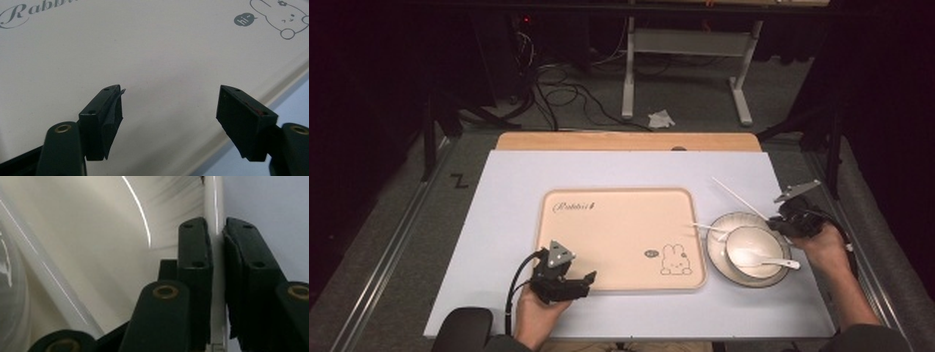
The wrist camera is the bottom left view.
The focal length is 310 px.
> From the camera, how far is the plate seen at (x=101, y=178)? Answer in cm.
Around 12.9 cm.
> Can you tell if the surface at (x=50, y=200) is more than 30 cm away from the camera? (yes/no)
No
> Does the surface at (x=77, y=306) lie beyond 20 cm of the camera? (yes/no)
No
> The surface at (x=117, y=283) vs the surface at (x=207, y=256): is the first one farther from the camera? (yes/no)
Yes
